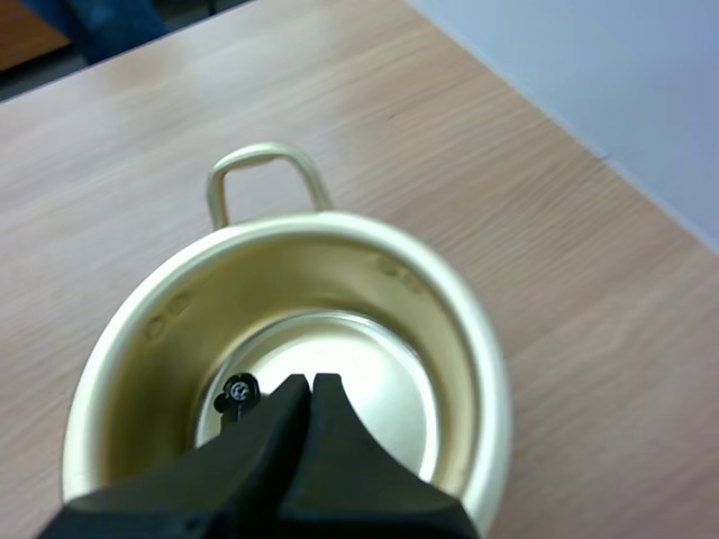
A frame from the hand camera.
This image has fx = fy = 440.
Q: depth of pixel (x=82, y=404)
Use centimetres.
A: Around 16.3 cm
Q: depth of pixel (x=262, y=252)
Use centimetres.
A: Around 19.3 cm
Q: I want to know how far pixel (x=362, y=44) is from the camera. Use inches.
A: Around 14.6 in
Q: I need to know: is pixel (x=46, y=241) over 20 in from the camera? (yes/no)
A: No
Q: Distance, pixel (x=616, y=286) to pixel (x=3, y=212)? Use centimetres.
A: Around 41.8 cm
